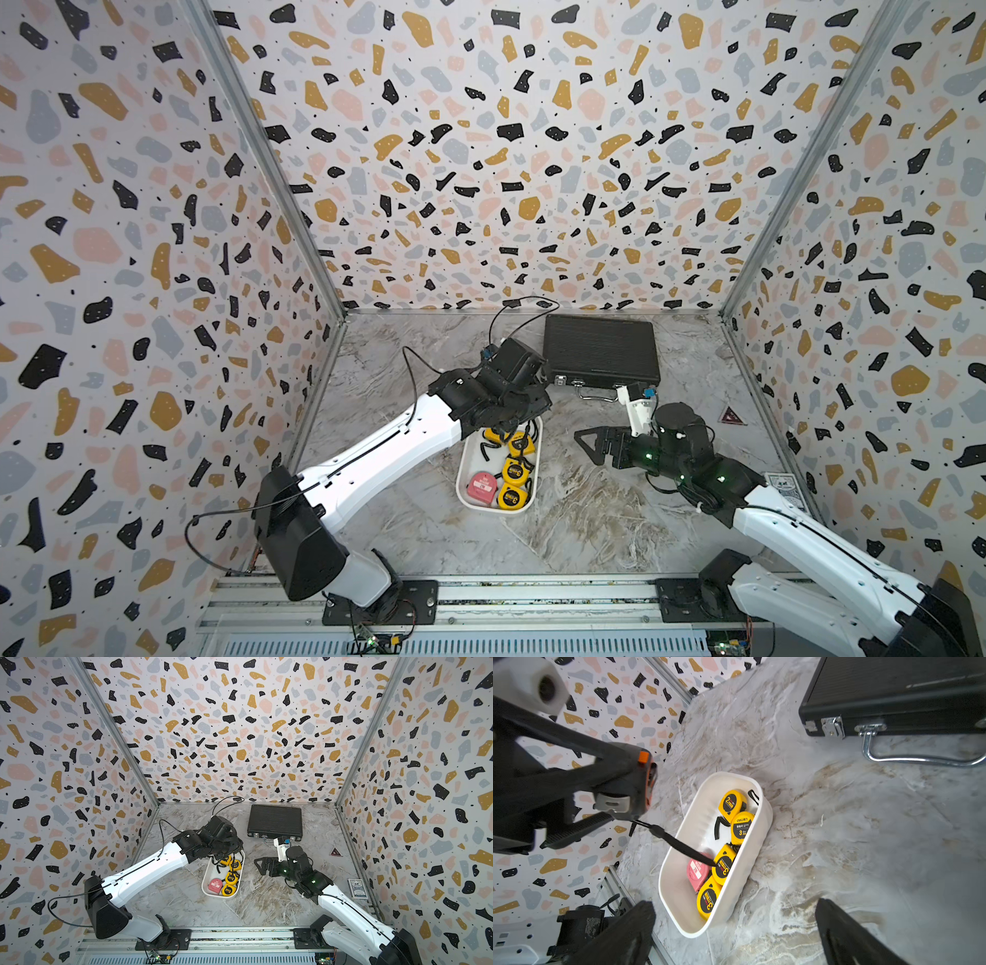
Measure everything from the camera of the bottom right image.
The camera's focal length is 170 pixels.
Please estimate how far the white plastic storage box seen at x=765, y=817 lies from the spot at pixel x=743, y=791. 96 mm
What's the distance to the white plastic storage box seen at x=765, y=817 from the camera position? 268 mm
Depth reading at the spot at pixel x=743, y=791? 347 mm
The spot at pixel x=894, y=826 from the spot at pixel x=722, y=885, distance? 246 mm
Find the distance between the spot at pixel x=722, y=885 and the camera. 288 mm
